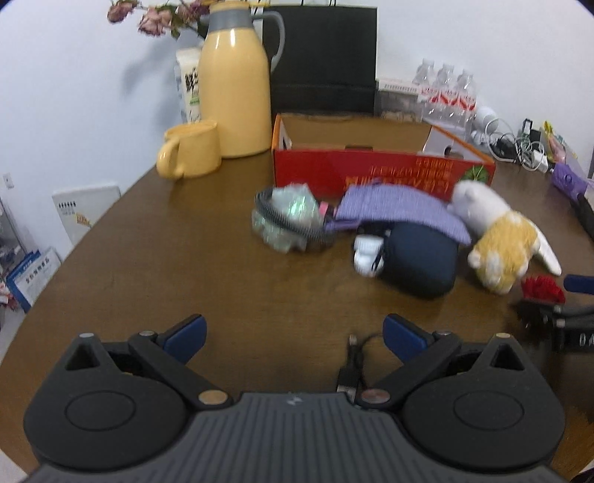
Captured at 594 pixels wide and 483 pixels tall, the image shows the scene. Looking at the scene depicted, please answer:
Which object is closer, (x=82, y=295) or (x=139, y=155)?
(x=82, y=295)

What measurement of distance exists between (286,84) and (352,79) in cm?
14.7

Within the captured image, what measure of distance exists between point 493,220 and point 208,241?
30.2 centimetres

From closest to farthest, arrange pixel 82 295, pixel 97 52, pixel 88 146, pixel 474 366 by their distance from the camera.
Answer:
1. pixel 474 366
2. pixel 82 295
3. pixel 97 52
4. pixel 88 146

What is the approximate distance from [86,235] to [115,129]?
605 mm

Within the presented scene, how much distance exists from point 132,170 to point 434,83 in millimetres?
951

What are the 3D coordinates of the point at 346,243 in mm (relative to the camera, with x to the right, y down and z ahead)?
(52, -5, 280)

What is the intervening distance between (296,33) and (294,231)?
508mm

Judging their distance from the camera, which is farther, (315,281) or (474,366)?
(315,281)

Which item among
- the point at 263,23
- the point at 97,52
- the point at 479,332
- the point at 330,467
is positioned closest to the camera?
the point at 330,467

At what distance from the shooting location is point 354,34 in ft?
1.48

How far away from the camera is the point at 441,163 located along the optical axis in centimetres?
31.6

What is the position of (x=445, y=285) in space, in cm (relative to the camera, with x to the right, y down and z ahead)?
(11.9, 2.9, 19.5)

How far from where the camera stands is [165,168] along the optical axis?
37.0 cm

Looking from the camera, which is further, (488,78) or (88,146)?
(88,146)

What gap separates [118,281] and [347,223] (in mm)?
237

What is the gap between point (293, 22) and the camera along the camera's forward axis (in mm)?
452

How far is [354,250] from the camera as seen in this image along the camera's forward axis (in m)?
0.26

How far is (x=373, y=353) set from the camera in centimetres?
18.0

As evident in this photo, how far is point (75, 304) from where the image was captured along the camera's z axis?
210 millimetres

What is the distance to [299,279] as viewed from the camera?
24.1cm

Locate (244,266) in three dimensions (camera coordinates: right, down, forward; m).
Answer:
(-0.047, 0.017, 0.256)

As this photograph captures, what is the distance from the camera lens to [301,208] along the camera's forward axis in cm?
23.9
